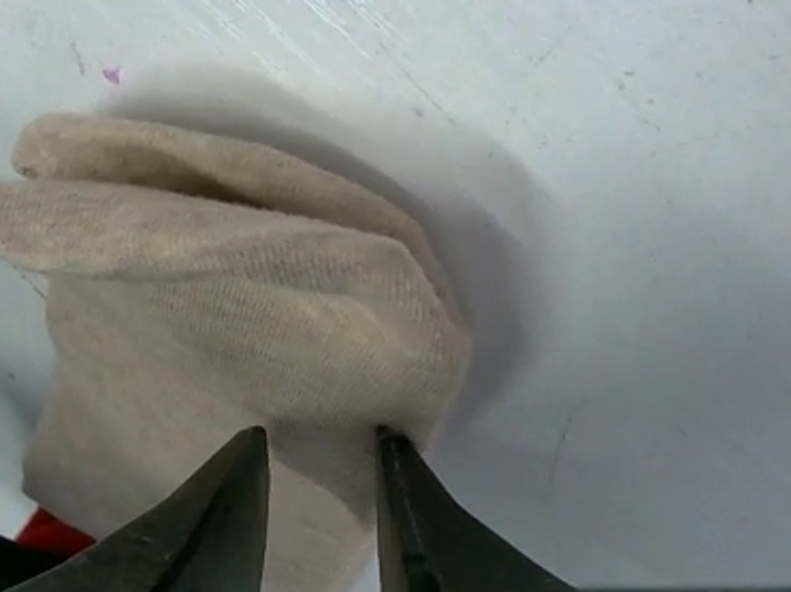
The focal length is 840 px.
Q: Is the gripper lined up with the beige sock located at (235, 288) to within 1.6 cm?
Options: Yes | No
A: No
